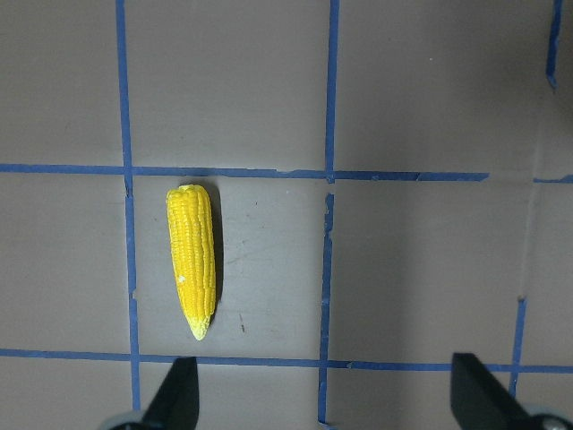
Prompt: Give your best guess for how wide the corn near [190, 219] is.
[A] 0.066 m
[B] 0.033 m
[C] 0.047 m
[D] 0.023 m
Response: C

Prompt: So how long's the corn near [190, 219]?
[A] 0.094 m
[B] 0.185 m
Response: B

